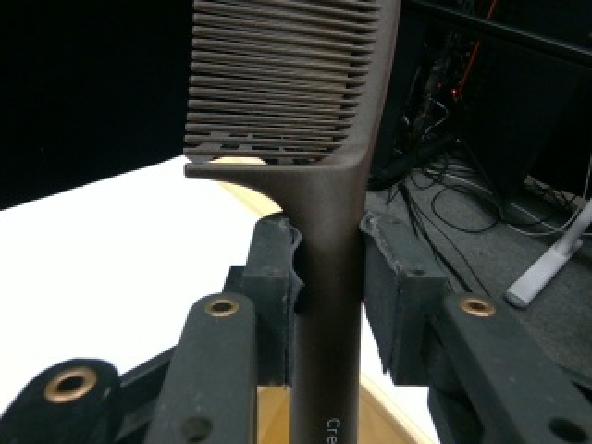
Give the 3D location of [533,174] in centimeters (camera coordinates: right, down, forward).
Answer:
(98.7, -19.6, 166.5)

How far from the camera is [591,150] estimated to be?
1385 millimetres

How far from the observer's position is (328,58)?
0.295 ft

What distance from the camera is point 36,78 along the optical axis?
1.931ft

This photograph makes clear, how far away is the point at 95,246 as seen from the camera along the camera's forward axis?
0.35 metres

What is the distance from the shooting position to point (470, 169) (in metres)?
1.80

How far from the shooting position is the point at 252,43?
0.289ft

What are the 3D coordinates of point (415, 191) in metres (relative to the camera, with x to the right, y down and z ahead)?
(0.493, -0.126, 1.662)

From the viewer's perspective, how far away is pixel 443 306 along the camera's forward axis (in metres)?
0.07

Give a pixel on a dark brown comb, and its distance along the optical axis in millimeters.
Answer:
(309, 121), 92 millimeters

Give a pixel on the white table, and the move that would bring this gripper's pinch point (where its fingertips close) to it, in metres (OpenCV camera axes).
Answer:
(41,278), offset (-0.211, 0.039, 0.205)

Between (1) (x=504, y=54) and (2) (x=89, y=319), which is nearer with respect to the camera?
(2) (x=89, y=319)

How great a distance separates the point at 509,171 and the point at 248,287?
1.59m

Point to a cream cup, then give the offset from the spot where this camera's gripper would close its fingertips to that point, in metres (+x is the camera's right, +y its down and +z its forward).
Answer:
(393, 419), offset (0.029, 0.069, 0.041)

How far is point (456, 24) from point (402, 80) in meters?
0.53

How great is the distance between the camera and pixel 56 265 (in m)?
0.33

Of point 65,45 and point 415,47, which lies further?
point 415,47

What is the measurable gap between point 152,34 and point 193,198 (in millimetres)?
417

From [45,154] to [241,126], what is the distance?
688 mm
